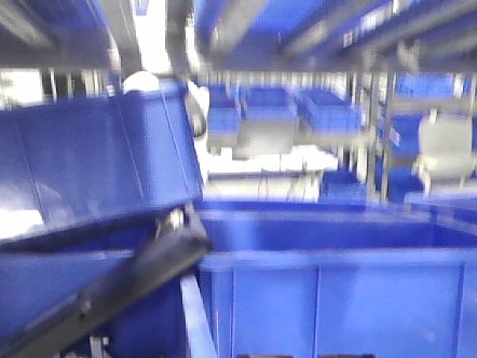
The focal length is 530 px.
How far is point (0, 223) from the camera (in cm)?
71.0
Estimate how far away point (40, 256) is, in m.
0.692
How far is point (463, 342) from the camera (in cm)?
69.4
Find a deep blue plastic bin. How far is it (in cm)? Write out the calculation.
Pixel: (77, 164)
Endpoints: (67, 101), (85, 230)
Span in the image = √((85 − 67)² + (230 − 101)²) = 130 px
Actual span ≈ 18.1 cm
Distance = focal length × actual span ÷ span in the image = 530 × 18.1 ÷ 130 = 73.8 cm
